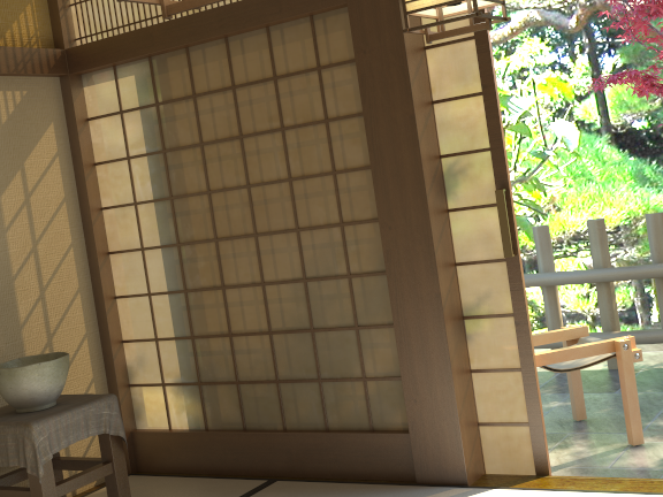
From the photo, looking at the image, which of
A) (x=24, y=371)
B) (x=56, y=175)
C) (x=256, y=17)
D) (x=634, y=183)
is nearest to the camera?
(x=24, y=371)

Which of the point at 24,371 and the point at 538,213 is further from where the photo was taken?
the point at 538,213

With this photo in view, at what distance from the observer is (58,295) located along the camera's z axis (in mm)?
5432

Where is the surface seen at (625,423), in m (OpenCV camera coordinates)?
(1.61, 0.96, 5.61)

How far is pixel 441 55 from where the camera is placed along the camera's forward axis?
4607mm

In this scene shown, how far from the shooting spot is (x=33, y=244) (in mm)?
5320

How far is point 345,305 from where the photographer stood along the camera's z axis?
4.91 metres

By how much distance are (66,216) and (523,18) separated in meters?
6.16

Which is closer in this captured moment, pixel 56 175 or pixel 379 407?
pixel 379 407

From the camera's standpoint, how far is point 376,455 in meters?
4.87

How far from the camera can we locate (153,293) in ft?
18.2

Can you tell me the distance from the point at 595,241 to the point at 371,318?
2.70 metres

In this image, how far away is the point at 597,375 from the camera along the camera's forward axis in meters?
6.89

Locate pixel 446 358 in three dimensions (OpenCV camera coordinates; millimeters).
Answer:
(510, 490, 4567)

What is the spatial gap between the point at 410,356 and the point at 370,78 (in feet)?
4.17

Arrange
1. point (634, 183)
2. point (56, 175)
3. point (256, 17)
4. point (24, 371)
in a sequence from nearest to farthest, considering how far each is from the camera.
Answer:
point (24, 371) → point (256, 17) → point (56, 175) → point (634, 183)

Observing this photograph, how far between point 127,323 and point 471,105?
7.67 feet

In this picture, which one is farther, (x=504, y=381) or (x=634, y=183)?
(x=634, y=183)

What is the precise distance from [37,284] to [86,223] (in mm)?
473

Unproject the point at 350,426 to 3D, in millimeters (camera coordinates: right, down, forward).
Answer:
(92, 865, 4987)

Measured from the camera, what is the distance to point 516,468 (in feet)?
15.4

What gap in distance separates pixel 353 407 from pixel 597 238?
2759 mm

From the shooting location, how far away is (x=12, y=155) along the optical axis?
5.25 meters
